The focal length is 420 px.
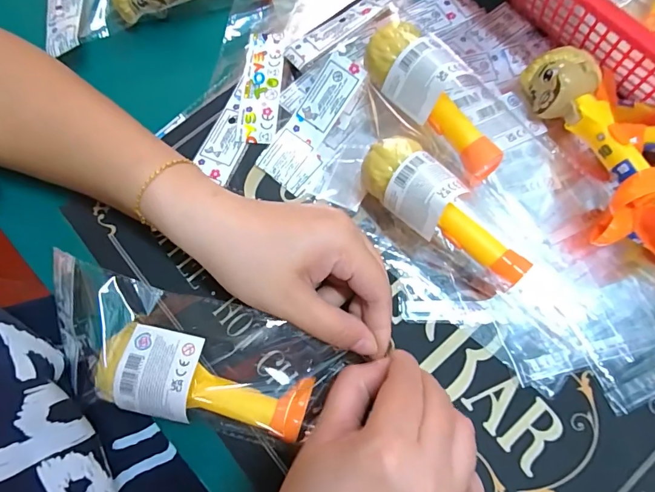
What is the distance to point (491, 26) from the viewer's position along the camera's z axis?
0.332 metres

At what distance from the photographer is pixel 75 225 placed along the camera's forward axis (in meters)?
0.299

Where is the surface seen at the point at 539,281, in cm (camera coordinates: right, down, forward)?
(13.9, 2.3, 27.3)

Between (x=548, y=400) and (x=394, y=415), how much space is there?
12.7 centimetres

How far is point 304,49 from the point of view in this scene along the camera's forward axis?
31.9cm

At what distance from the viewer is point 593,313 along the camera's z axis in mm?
267

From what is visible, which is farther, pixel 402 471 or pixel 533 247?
pixel 533 247

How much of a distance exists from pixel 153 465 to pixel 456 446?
0.648 feet

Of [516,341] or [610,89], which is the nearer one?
[516,341]

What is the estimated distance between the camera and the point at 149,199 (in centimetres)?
22.6

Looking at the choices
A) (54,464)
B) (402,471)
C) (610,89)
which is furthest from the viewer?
(610,89)

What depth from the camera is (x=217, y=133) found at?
1.028 feet

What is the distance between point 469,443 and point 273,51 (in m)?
0.306

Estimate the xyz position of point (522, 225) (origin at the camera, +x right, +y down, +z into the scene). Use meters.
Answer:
(0.131, -0.014, 0.281)

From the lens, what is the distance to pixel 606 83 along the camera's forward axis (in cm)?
29.5

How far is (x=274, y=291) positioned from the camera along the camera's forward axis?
0.219m

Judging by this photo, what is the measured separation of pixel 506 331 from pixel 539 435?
0.063 m

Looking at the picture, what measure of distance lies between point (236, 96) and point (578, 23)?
0.823 feet

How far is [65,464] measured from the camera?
0.705 feet

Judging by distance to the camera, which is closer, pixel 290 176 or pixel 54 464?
pixel 54 464

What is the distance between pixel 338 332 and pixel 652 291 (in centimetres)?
21.1

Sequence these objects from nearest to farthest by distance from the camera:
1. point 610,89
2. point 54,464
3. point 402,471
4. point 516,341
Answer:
point 402,471, point 54,464, point 516,341, point 610,89

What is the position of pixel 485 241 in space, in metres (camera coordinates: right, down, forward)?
(0.094, -0.003, 0.248)
